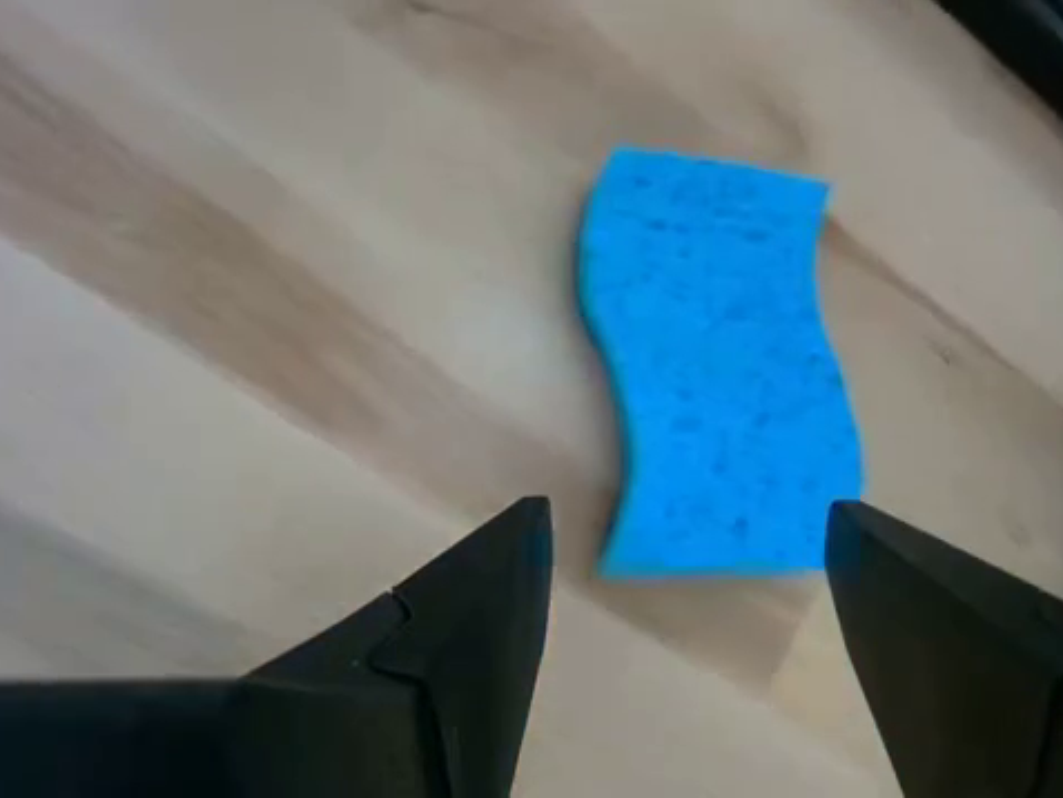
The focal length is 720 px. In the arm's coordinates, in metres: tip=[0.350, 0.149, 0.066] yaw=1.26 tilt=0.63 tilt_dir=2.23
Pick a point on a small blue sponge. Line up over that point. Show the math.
Small blue sponge: pixel (700, 230)
Spot straight below the gripper: (561, 526)
Gap right in the picture ~ 0.031 m
Gap up in the picture ~ 0.074 m
Picture right, in the arm's axes = (cos(yaw), sin(yaw)) = (cos(1.26), sin(1.26)) = (0.306, 0.952)
Picture up, in the arm's axes = (-sin(yaw), cos(yaw)) = (-0.952, 0.306)
Move = gap right * picture right + gap up * picture up = 0.031 * (0.306, 0.952) + 0.074 * (-0.952, 0.306) = (-0.061, 0.052) m
Goal = tip + move = (0.350, 0.149) + (-0.061, 0.052) = (0.289, 0.201) m
Distance to move = sqrt((-0.061)**2 + 0.052**2) = 0.080 m
Lined up to begin with (within 0.02 m)? 0.080 >= 0.02, so no
